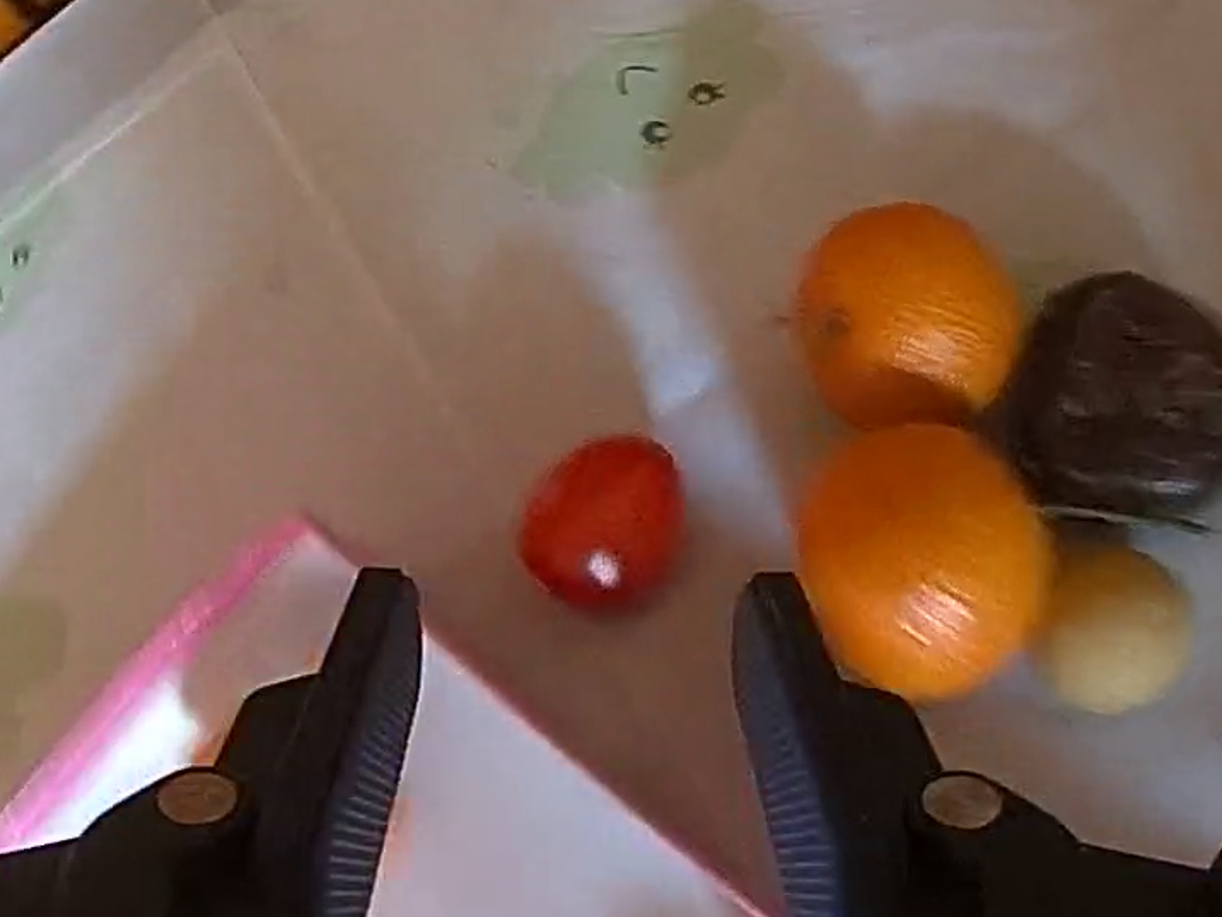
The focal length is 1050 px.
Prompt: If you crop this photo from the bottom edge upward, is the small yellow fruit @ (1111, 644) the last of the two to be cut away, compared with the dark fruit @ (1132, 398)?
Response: no

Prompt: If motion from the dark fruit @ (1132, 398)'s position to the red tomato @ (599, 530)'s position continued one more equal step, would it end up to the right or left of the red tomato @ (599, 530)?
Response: left

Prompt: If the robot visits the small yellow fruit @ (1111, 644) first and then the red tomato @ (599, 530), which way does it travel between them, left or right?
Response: left

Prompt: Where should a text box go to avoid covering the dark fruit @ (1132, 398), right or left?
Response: left

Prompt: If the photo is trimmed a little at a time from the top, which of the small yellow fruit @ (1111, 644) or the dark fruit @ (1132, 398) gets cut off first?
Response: the dark fruit

